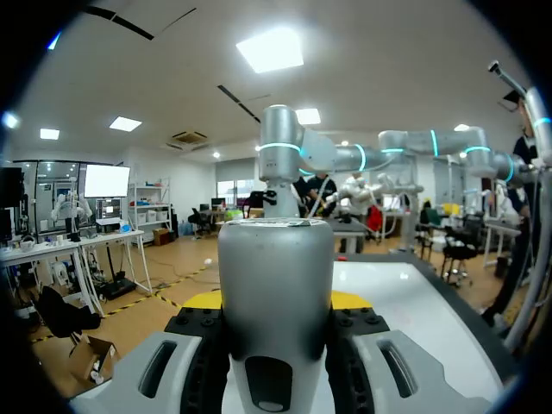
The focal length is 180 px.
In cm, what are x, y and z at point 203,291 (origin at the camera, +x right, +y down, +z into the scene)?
(-89.5, 91.2, 184.8)

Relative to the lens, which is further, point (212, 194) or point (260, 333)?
point (212, 194)

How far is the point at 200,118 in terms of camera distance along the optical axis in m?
2.86

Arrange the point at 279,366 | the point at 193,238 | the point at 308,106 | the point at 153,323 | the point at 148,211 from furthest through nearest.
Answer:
the point at 193,238
the point at 148,211
the point at 308,106
the point at 153,323
the point at 279,366

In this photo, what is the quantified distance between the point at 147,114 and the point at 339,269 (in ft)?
11.56

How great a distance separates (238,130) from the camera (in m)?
3.69

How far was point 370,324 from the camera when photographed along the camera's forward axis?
6.1 cm

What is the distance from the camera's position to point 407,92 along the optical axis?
1.78 m

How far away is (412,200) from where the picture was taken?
178.1cm

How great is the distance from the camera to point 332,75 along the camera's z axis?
1.81 metres

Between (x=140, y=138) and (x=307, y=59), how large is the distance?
386.4cm

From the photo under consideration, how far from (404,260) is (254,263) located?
83.7 centimetres

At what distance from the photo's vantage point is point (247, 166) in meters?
5.30

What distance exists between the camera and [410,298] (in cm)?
36.2

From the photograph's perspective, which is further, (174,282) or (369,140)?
(369,140)

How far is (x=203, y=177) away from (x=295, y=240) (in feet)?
19.79

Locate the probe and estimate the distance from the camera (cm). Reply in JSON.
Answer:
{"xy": [276, 268], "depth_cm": 6.5}

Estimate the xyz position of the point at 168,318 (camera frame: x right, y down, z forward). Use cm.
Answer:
(-101.2, 95.5, 122.4)
